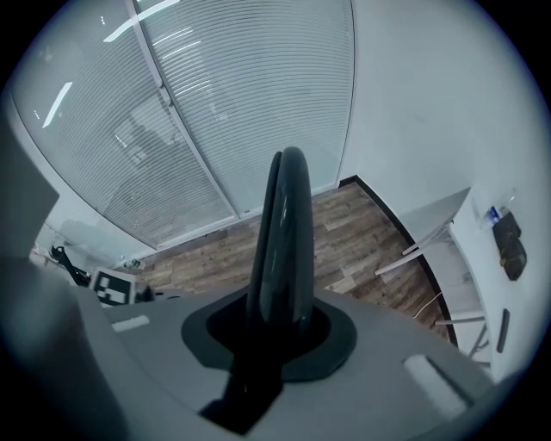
Question: Could you estimate how far point x=254, y=195 is from the camera? No need to be exact. Tell me briefly.
Answer: Approximately 45 inches.

Question: Is the distance from the camera to point x=375, y=214 smaller than the distance from the camera to point x=312, y=115? (Y/N)
Answer: N

Question: At what distance from the camera does point x=192, y=173 appear? No need to be exact. Tell me briefly.
Answer: 31 inches, roughly.

